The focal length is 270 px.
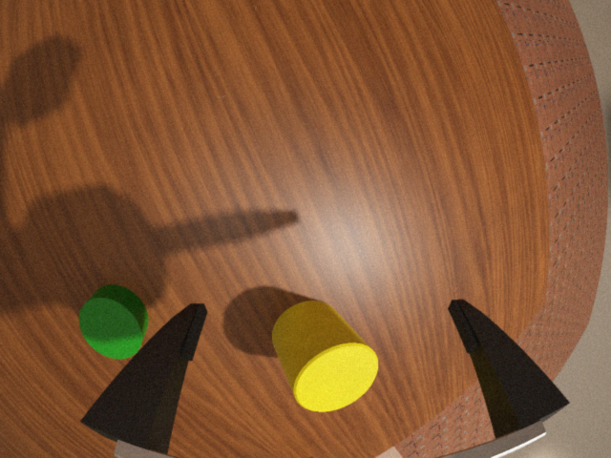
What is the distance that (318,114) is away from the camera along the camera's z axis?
16.1 centimetres

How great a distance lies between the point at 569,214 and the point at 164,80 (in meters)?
2.710

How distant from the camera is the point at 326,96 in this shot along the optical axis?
160mm

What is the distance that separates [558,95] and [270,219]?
96.08 inches

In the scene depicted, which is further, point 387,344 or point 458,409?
point 458,409

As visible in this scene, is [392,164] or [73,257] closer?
[73,257]

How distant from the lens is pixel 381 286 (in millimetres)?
201

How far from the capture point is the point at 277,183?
6.36 inches

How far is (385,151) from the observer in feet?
0.591

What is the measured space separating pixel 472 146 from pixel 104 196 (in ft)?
0.930

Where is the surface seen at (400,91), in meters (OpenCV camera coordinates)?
(0.070, -0.101, 0.176)

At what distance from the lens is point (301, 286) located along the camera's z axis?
17.9 cm

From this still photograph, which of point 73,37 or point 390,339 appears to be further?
point 390,339

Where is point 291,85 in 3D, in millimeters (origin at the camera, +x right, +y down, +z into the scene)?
(-8, -88, 152)

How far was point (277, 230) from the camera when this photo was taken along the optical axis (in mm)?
167

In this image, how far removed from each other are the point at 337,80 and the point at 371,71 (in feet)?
0.097

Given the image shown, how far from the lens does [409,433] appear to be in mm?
272

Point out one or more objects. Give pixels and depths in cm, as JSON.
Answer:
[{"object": "cylinder", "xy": [323, 357], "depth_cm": 12.8}]
